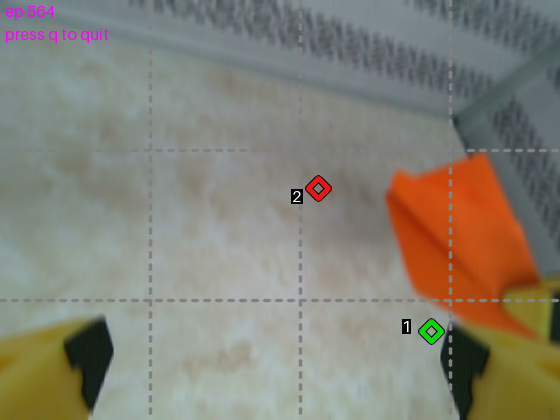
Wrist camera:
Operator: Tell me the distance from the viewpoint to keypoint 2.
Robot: 521 mm
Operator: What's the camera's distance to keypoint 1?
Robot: 494 mm
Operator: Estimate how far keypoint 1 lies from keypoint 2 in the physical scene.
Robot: 264 mm
